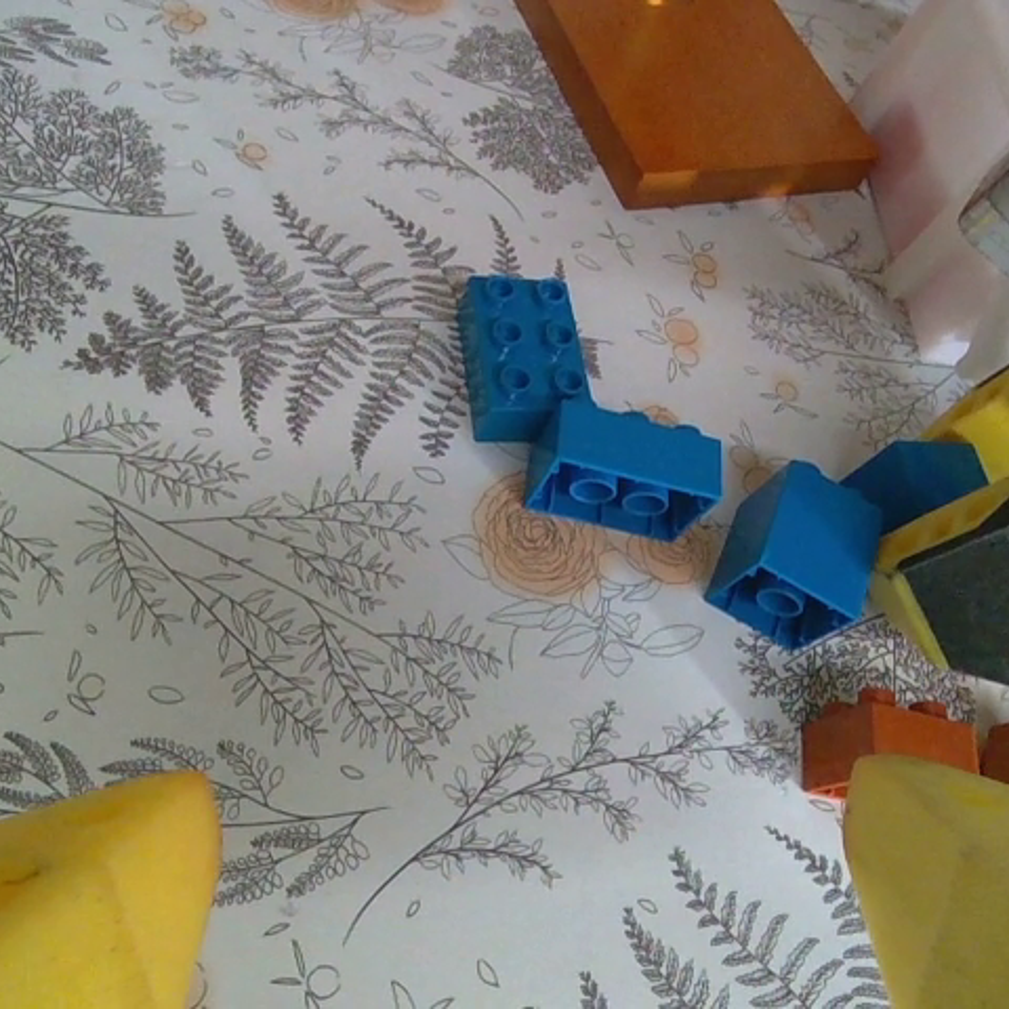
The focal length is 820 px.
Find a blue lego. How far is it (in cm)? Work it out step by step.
Pixel: (799, 551)
Edge pixels: (759, 631), (843, 488)
Span in the image = sqrt((843 - 759)^2 + (631 - 488)^2) = 166 px
Real span ≈ 4.8 cm
Distance = focal length * real span / span in the image = 820 * 4.8 / 166 = 23.7 cm
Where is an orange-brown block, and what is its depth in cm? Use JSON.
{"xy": [703, 104], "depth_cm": 32.1}
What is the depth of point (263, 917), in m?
0.179
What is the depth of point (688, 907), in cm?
20.4
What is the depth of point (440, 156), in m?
0.294
